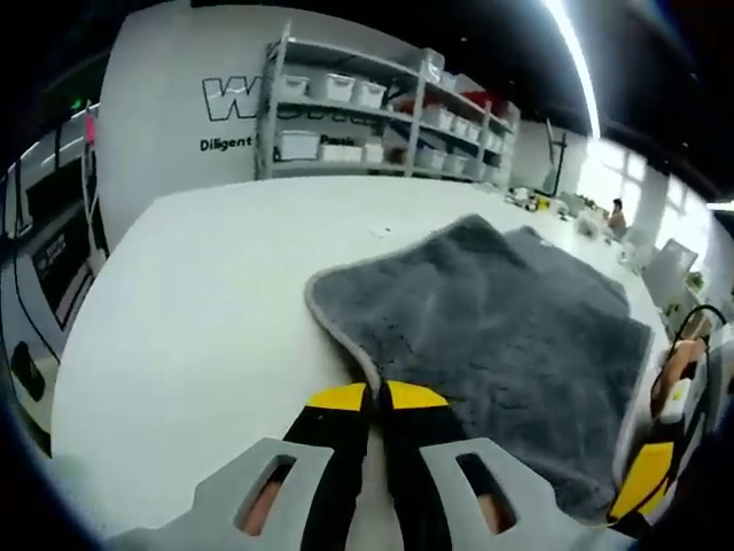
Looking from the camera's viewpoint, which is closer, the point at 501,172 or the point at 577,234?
the point at 577,234

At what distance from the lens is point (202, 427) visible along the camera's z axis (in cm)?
9.4

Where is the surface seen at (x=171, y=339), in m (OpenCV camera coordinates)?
(-0.162, 0.053, 0.143)

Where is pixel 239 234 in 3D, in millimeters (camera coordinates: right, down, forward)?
(-200, -59, 326)

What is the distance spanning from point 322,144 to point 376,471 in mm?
2825

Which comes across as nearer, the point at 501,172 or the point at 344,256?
the point at 344,256

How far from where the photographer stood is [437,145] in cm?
341.0

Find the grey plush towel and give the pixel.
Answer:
[505,333]

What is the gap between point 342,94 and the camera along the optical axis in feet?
5.355

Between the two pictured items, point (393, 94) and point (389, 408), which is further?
point (393, 94)

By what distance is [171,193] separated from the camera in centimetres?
160.3

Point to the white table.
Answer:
(195, 321)

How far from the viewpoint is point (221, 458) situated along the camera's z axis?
0.272ft

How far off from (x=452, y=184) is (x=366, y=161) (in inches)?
60.29

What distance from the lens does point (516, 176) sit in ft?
15.362

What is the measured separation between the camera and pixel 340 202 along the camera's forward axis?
1.748 feet

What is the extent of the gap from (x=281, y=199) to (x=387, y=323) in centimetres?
45.9

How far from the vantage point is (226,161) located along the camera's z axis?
72.88 inches

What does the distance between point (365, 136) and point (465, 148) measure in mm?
1974
